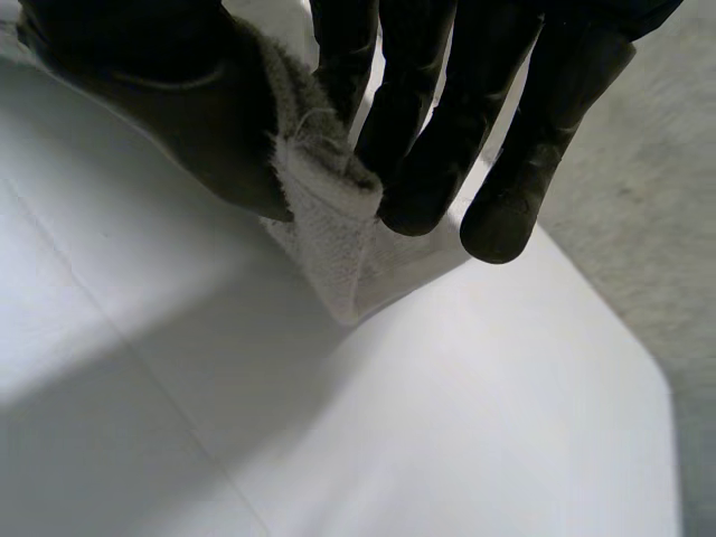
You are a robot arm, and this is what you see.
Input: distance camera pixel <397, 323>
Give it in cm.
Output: 30.7 cm.
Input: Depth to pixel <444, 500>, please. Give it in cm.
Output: 24.9 cm.
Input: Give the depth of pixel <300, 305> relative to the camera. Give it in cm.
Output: 26.4 cm.
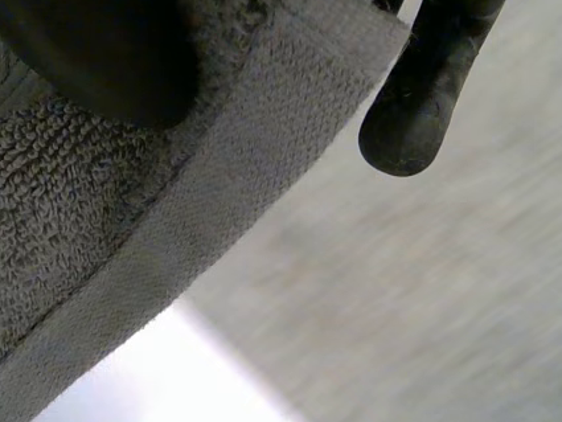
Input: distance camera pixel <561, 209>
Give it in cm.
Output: 54.5 cm.
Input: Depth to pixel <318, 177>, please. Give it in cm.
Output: 58.4 cm.
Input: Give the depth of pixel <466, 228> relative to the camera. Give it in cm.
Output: 56.8 cm.
